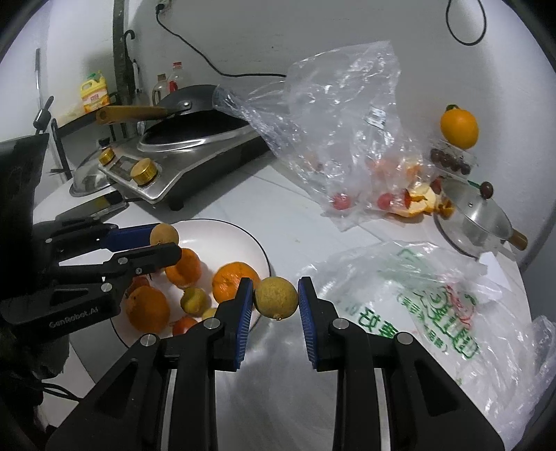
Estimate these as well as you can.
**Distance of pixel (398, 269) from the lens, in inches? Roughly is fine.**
8 in

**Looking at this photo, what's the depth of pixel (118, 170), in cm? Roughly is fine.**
32 cm

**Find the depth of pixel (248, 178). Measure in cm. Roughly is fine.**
40 cm

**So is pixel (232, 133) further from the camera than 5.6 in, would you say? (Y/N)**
Y

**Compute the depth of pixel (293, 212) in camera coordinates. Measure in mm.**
318 mm

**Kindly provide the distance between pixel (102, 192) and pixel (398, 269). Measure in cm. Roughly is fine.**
61 cm

